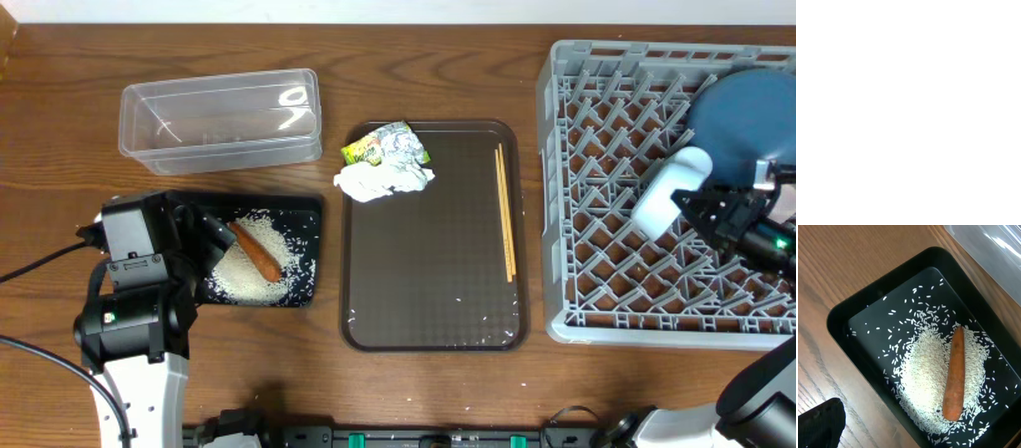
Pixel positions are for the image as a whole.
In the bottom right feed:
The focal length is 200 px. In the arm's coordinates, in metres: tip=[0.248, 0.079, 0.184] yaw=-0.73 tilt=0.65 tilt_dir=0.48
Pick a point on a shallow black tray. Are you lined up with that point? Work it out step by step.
Shallow black tray: at (841, 318)
Where the gripper would land if lowered vertically: (902, 380)
Error right in the picture ≈ -0.081 m
Error up in the picture ≈ 0.080 m
Picture right, in the arm's axes = (cos(yaw), sin(yaw)) = (cos(-0.73), sin(-0.73)) = (0.745, -0.667)
Picture up, in the arm's axes = (-sin(yaw), cos(yaw)) = (0.667, 0.745)
Move = error right · picture right + error up · picture up = -0.081 · (0.745, -0.667) + 0.080 · (0.667, 0.745) = (-0.007, 0.114) m
Target = tip + move = (0.248, 0.079) + (-0.007, 0.114) = (0.241, 0.193) m
Length of the move = √((-0.007)² + 0.114²) = 0.114 m
Lined up (within 0.02 m)? 0.114 ≥ 0.02, so no
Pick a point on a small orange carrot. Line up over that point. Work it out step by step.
Small orange carrot: at (953, 373)
Where the gripper would land if lowered vertically: (902, 380)
Error right in the picture ≈ 0.066 m
Error up in the picture ≈ 0.010 m
Picture right, in the arm's axes = (cos(yaw), sin(yaw)) = (cos(-0.73), sin(-0.73)) = (0.745, -0.667)
Picture up, in the arm's axes = (-sin(yaw), cos(yaw)) = (0.667, 0.745)
Move = error right · picture right + error up · picture up = 0.066 · (0.745, -0.667) + 0.010 · (0.667, 0.745) = (0.056, -0.037) m
Target = tip + move = (0.248, 0.079) + (0.056, -0.037) = (0.304, 0.042) m
Length of the move = √(0.056² + (-0.037)²) = 0.067 m
Lined up already (within 0.02 m)? 0.067 ≥ 0.02, so no
